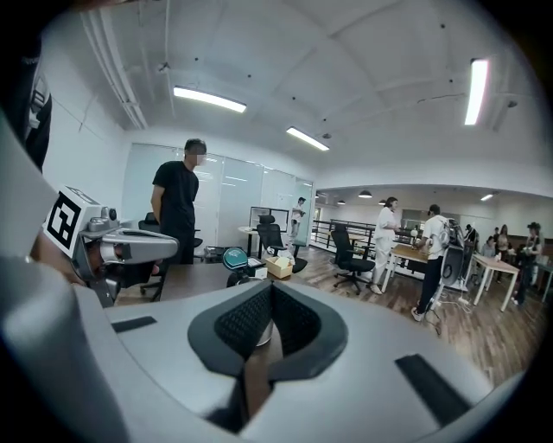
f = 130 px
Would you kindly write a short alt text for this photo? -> Fisheye view over a gripper in a bright office, with people standing around desks and chairs.
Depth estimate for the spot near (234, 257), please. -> about 0.42 meters
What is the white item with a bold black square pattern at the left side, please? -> A fiducial marker
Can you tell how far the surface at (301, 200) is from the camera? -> about 4.23 meters
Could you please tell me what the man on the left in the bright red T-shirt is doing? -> The man standing on the left is actually wearing a black T-shirt, and he appears to be looking downward.
